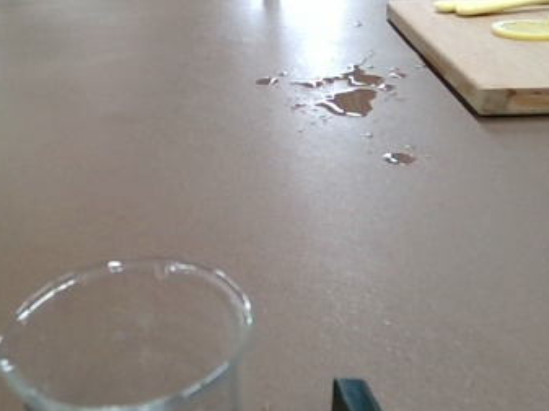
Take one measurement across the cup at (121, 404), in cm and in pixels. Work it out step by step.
True span ~ 6.0 cm
Edges: (25, 405), (239, 403)
Apparent span = sqrt((239 - 25)**2 + (405 - 403)**2) = 214 px
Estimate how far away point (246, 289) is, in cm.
22.8
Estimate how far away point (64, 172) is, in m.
0.345
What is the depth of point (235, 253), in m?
0.251
